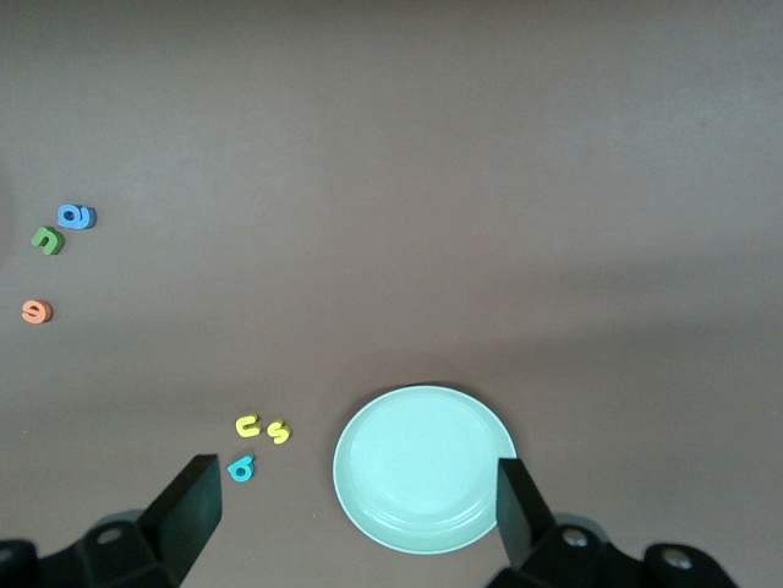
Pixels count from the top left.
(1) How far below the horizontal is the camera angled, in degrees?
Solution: 80 deg.
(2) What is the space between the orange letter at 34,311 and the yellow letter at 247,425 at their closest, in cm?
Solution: 23.1 cm.
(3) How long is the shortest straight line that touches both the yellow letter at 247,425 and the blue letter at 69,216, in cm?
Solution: 25.5 cm.
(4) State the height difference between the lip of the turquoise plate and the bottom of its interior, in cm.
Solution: 2.0 cm.
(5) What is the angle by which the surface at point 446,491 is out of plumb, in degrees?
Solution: 89 deg.
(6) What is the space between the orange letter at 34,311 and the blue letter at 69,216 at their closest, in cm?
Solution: 8.8 cm.
